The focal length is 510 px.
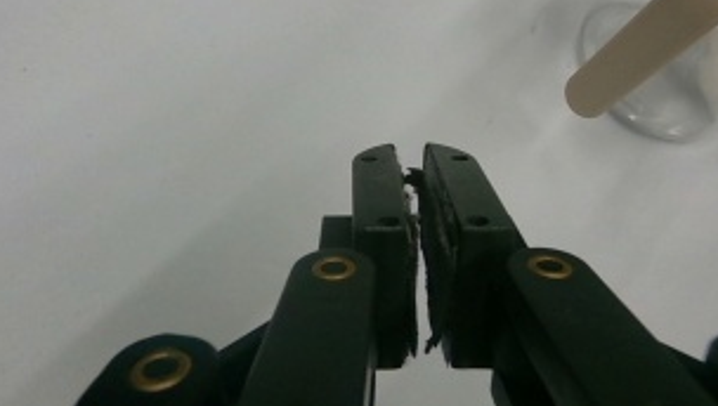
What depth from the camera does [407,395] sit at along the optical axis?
0.538ft

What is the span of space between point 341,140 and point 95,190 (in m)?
0.08

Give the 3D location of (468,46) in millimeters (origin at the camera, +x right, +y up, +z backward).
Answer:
(46, 66, -214)

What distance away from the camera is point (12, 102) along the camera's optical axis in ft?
0.56

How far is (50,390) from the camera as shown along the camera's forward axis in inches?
5.78

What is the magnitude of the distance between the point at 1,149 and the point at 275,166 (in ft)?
0.28

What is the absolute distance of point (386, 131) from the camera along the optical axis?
0.19m

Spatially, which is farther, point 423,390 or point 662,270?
point 662,270

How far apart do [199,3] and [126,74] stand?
4.0 cm

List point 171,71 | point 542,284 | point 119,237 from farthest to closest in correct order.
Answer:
point 171,71 > point 119,237 > point 542,284

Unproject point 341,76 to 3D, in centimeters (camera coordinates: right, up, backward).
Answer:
(-0.7, 4.9, -19.8)

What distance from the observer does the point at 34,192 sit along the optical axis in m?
0.16

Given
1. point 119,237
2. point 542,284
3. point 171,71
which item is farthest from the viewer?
point 171,71

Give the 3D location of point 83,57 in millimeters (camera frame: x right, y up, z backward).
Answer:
(-96, 51, -181)

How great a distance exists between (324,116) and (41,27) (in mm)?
104

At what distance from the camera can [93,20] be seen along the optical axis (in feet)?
0.61

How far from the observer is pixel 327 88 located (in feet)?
0.64

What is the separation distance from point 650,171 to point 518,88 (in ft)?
0.22

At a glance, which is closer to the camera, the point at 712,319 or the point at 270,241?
the point at 270,241

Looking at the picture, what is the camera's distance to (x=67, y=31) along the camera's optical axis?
0.18 metres

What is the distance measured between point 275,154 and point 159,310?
6.4 centimetres

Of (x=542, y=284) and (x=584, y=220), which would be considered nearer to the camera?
(x=542, y=284)

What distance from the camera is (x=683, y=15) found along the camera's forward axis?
0.13m
